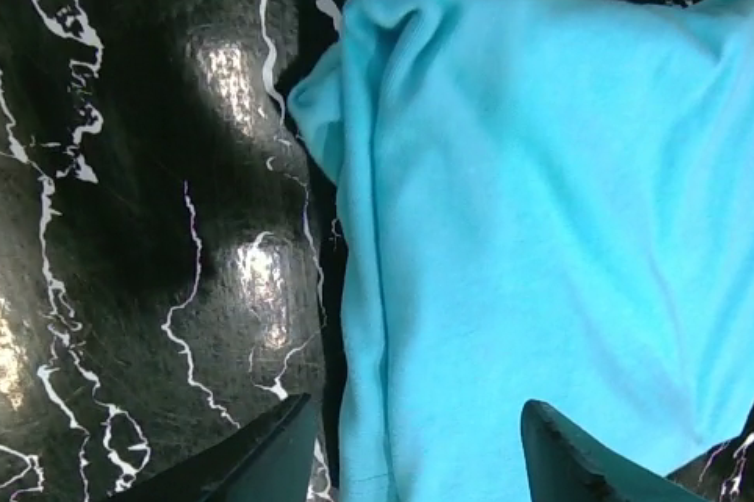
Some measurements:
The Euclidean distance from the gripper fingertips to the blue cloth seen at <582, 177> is 9cm.
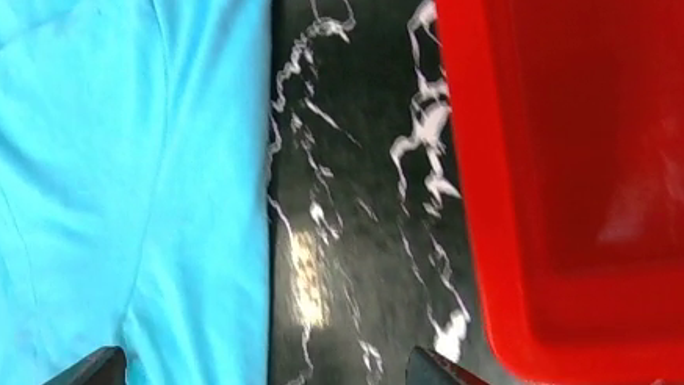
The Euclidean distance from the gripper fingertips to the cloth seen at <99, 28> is 22cm.
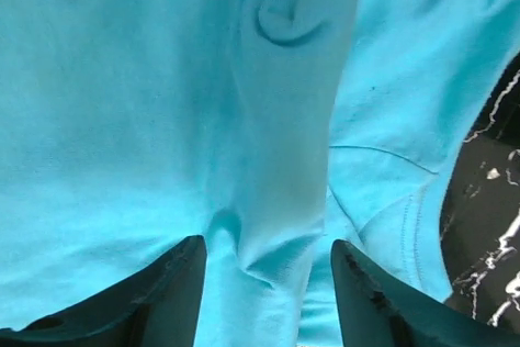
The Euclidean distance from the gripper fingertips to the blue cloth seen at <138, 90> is 7cm.
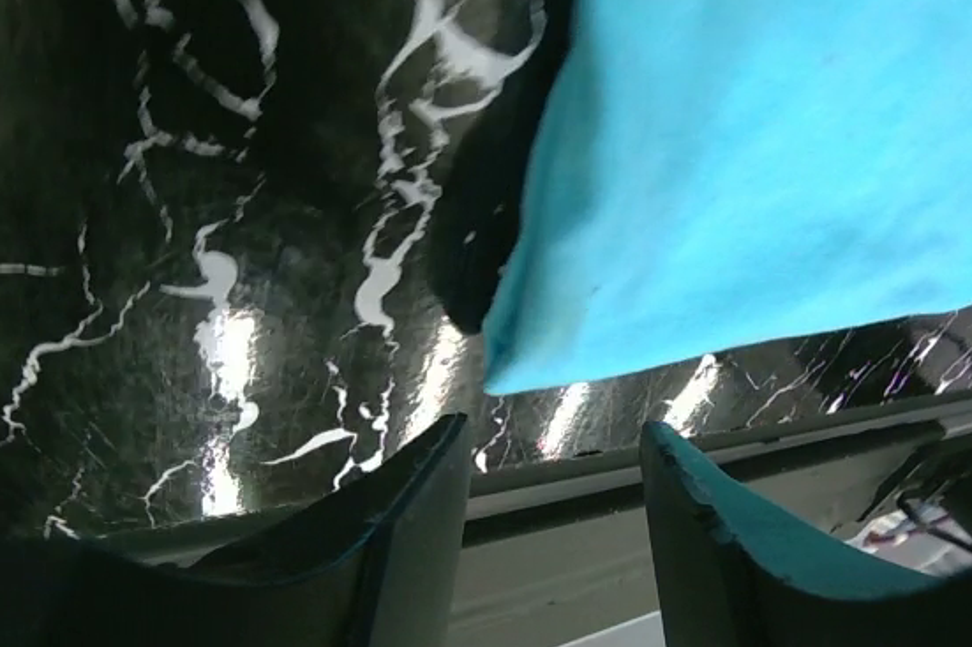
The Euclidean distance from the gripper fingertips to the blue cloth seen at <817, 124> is 10cm.
